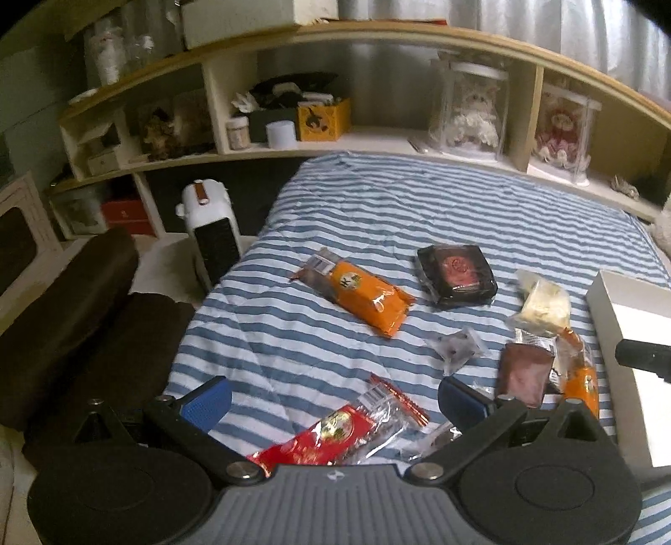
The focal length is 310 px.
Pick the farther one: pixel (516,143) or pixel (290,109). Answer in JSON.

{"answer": "pixel (290,109)"}

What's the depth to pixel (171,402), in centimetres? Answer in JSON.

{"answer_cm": 9.8}

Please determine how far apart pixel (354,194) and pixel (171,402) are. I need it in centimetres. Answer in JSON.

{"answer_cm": 43.9}

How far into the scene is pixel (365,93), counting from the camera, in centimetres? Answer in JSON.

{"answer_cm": 74.5}

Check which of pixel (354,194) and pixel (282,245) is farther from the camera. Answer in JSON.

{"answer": "pixel (354,194)"}

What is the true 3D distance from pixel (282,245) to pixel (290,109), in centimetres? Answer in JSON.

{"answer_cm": 45.2}

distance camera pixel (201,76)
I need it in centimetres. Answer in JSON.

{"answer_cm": 70.9}

